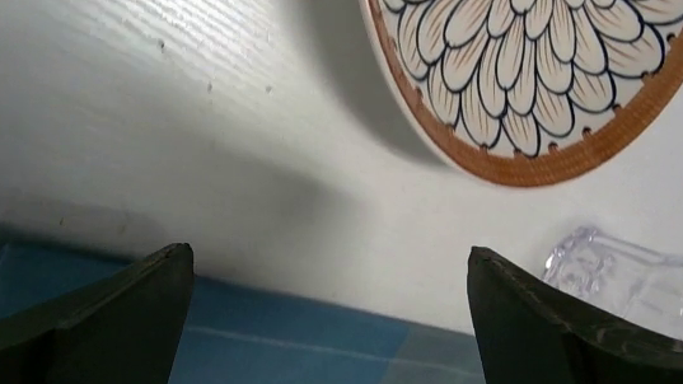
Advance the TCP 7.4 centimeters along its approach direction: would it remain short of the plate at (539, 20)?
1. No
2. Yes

2

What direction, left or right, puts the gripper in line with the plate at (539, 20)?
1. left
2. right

2

